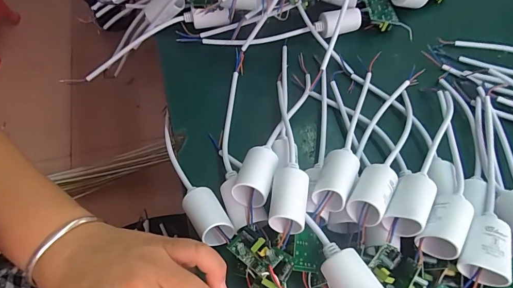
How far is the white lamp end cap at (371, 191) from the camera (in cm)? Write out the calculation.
Edge pixels: (386, 164), (358, 223)
Actual size ~ 5.0 cm
Apparent size = sqrt((386 - 358)**2 + (223 - 164)**2) = 65 px
Focal length ~ 340 px
Distance from the camera = focal length * actual size / apparent size = 340 * 5.0 / 65 = 26.2 cm
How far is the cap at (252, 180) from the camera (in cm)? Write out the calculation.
Edge pixels: (267, 146), (244, 206)
Actual size ~ 5.1 cm
Apparent size = sqrt((267 - 244)**2 + (206 - 146)**2) = 64 px
Distance from the camera = focal length * actual size / apparent size = 340 * 5.1 / 64 = 27.1 cm
